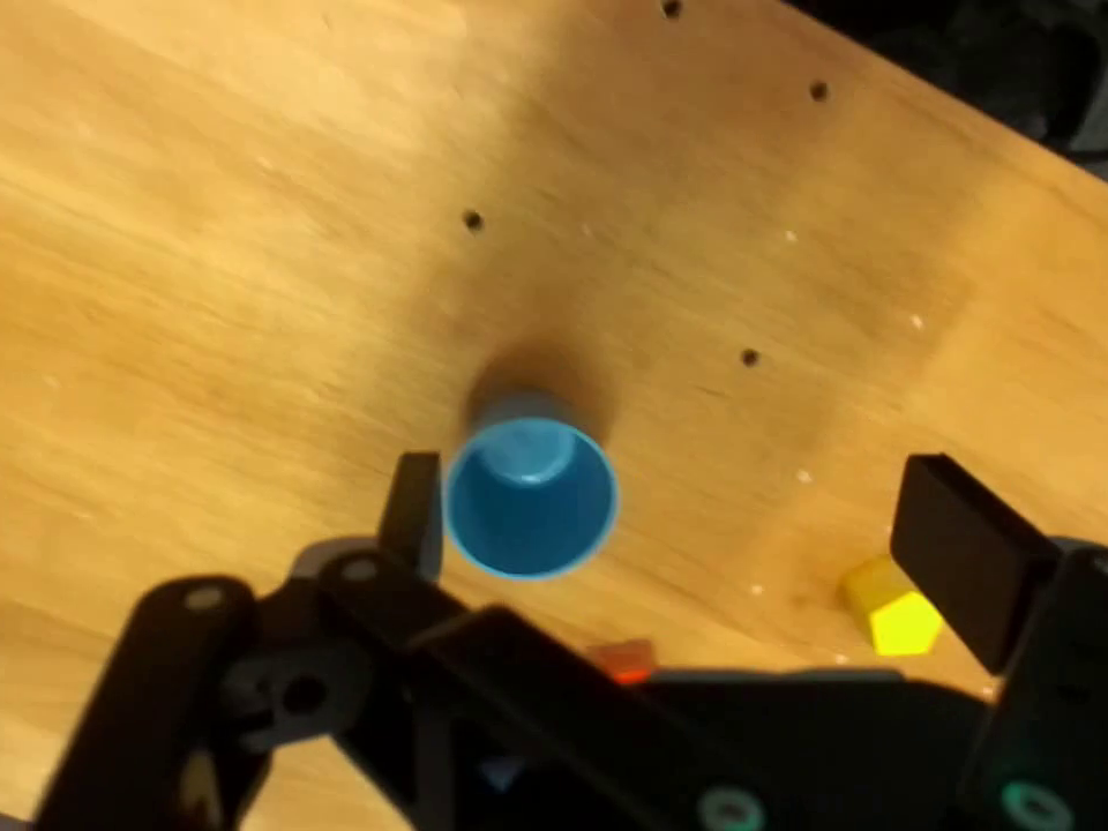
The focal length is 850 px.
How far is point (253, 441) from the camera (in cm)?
46.1
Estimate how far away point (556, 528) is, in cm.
42.7
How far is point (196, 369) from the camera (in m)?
0.45
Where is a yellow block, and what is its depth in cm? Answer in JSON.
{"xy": [898, 619], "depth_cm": 47.2}
